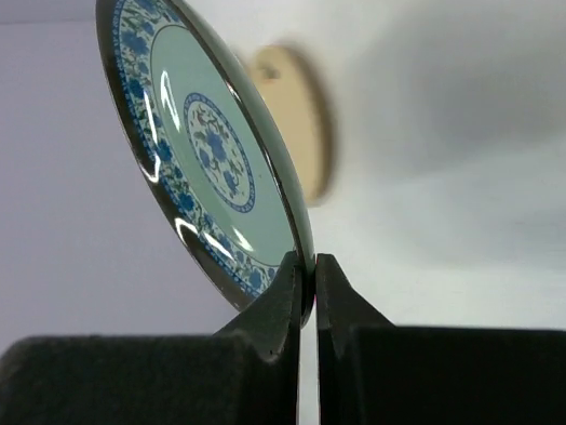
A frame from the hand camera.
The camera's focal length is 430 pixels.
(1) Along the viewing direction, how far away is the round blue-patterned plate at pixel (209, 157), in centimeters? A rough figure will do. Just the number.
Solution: 20
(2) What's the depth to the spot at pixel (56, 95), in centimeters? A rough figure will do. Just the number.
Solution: 64
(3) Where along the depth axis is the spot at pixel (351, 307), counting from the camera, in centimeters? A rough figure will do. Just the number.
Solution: 9
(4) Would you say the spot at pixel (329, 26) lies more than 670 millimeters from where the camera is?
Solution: Nope
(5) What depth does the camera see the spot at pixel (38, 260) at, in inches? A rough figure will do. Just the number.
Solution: 24
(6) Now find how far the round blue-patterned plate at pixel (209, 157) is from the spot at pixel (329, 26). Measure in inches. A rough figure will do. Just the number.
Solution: 9
